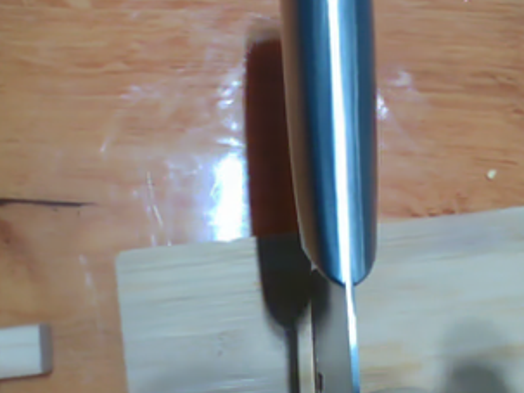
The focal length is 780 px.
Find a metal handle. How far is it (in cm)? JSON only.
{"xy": [336, 229], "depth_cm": 17.7}
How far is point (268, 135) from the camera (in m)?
0.33
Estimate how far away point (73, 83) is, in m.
0.33
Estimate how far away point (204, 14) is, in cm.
32.8
